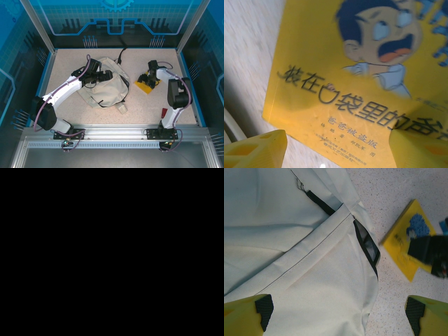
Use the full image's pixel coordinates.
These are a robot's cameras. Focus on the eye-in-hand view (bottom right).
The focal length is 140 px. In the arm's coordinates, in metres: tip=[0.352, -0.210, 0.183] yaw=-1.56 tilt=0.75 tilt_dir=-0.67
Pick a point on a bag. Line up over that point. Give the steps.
Bag: at (311, 273)
Spot straight below the gripper: (296, 282)
Error right in the picture ≈ 0.021 m
Error up in the picture ≈ 0.013 m
Picture right, in the arm's axes = (cos(yaw), sin(yaw)) = (cos(-1.56), sin(-1.56)) = (0.011, -1.000)
Picture up, in the arm's axes = (-sin(yaw), cos(yaw)) = (1.000, 0.011)
Move = error right × picture right + error up × picture up = 0.021 × (0.011, -1.000) + 0.013 × (1.000, 0.011) = (0.013, -0.021) m
New position = tip + move = (0.352, -0.210) + (0.013, -0.021) = (0.365, -0.231) m
Distance to move = √(0.013² + (-0.021)²) = 0.025 m
Lined up before the move (within 0.02 m)? 0.025 ≥ 0.02, so no
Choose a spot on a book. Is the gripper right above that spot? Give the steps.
Book: at (400, 243)
Spot straight below the gripper: (296, 282)
Error right in the picture ≈ 0.287 m
Error up in the picture ≈ 0.083 m
Picture right, in the arm's axes = (cos(yaw), sin(yaw)) = (cos(-1.56), sin(-1.56)) = (0.011, -1.000)
Picture up, in the arm's axes = (-sin(yaw), cos(yaw)) = (1.000, 0.011)
Move = error right × picture right + error up × picture up = 0.287 × (0.011, -1.000) + 0.083 × (1.000, 0.011) = (0.086, -0.286) m
New position = tip + move = (0.352, -0.210) + (0.086, -0.286) = (0.438, -0.496) m
Distance to move = √(0.086² + (-0.286)²) = 0.299 m
Lined up (within 0.02 m)? 0.299 ≥ 0.02, so no
